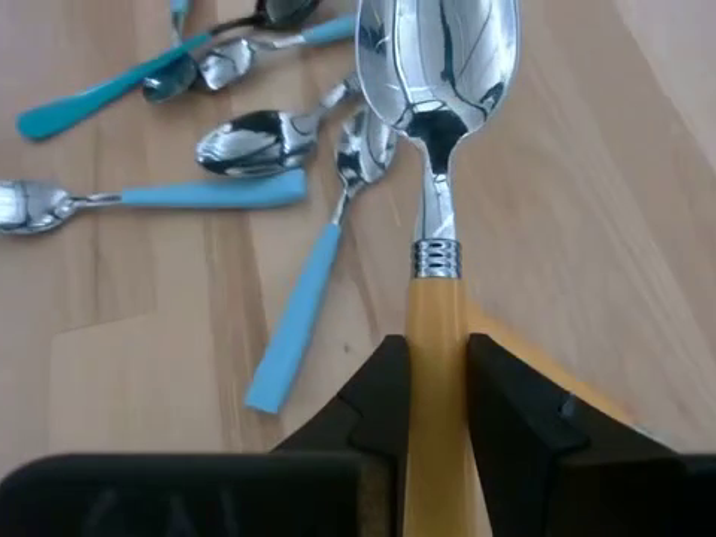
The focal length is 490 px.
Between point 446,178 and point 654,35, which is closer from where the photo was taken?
point 446,178

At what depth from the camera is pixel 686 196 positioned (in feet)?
0.752

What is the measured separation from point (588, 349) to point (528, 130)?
11.7 centimetres

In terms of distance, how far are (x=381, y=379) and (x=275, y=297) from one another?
145 millimetres

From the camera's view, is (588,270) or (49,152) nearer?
(588,270)

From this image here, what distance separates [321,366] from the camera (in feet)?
0.678

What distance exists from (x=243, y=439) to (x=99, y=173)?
15.2 cm

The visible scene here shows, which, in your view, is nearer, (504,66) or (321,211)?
(504,66)

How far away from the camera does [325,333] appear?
21.2 centimetres

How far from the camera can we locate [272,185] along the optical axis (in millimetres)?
231

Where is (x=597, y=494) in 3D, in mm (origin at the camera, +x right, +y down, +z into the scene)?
(25, 23, 48)

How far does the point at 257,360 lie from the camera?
209 mm

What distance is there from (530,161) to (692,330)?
0.108 meters

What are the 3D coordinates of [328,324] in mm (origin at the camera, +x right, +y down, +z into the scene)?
(-12, 24, 213)

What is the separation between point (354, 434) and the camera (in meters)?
0.063

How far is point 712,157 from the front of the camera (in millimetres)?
237

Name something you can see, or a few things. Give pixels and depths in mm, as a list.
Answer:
- orange-handled spoon (433, 178): 112 mm

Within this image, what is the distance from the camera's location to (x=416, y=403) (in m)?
0.095
